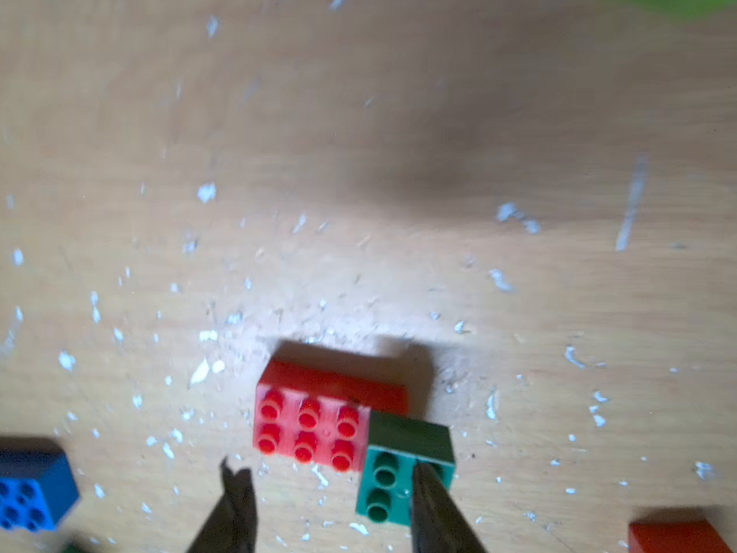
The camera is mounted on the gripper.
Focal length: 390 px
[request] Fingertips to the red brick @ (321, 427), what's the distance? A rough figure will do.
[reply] 6cm
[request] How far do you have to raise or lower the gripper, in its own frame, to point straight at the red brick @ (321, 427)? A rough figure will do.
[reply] 4cm down
